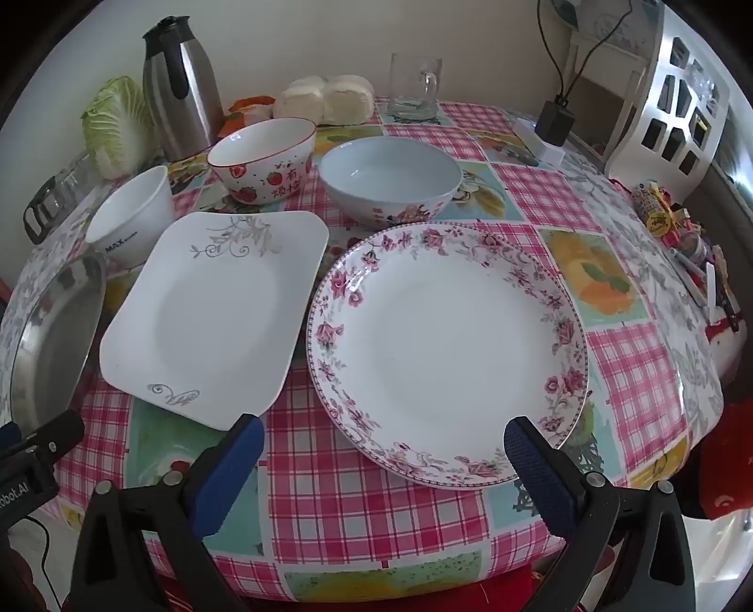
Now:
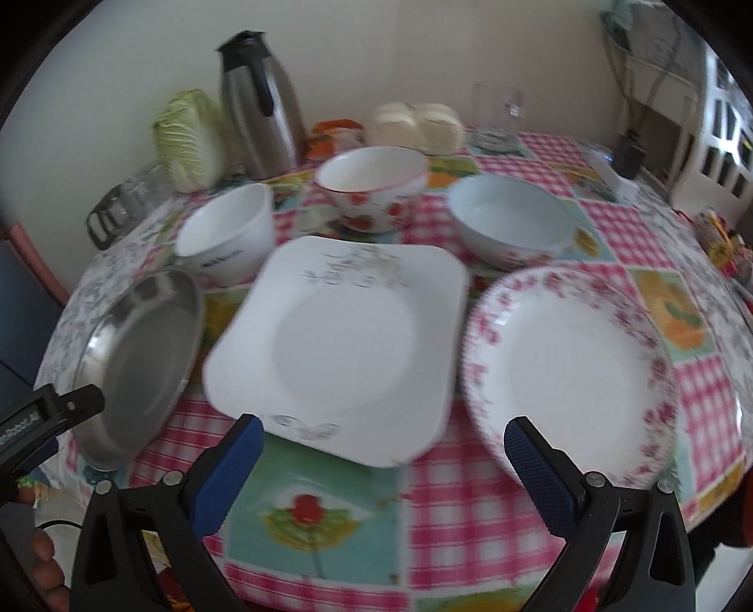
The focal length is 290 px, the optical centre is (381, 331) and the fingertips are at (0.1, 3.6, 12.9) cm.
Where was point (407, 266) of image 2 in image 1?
[277, 233]
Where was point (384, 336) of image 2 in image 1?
[250, 303]
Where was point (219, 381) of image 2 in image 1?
[109, 356]
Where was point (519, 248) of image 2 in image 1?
[385, 204]
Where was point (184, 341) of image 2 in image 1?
[92, 325]
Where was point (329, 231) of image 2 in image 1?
[222, 206]
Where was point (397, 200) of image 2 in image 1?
[277, 169]
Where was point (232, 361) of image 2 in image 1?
[121, 337]
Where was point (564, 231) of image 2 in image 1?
[447, 185]
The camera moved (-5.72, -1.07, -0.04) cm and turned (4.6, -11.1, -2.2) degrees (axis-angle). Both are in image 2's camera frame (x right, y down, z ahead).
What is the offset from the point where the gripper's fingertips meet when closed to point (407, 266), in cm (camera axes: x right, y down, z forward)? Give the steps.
Same point in image 1: (277, 233)
Lens distortion: too large to triangulate
Depth by eye ~ 22.5 cm
Right of the camera ~ 2.1 cm
Down from the camera ~ -5.2 cm
Offset = (right, down, depth) - fingertips = (2.1, -5.2, 22.5) - (0.1, 3.6, 12.9) = (2.0, -8.8, 9.6) cm
Would the fingertips close on that exact spot? no
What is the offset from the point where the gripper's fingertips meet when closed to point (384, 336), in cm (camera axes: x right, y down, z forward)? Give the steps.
Same point in image 1: (250, 303)
Lens distortion: too large to triangulate
Depth by eye ~ 21.0 cm
Right of the camera = (x - centre x) * depth / focal length = (384 - 381) * 21.0 / 290 = 0.2 cm
Down from the camera = (y - centre y) * depth / focal length = (336 - 331) * 21.0 / 290 = 0.4 cm
Offset = (right, down, depth) - fingertips = (0.2, 0.4, 21.0) - (0.1, 3.6, 12.9) = (0.1, -3.2, 8.1) cm
Would the fingertips close on that exact spot? no
